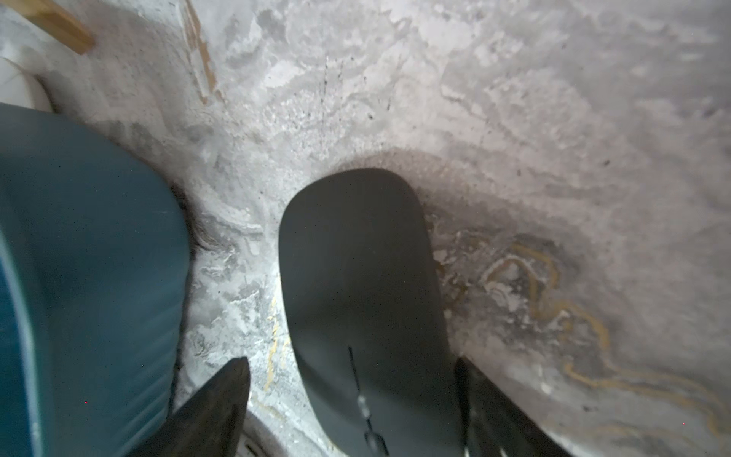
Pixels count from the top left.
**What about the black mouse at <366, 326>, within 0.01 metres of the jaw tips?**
Nope.

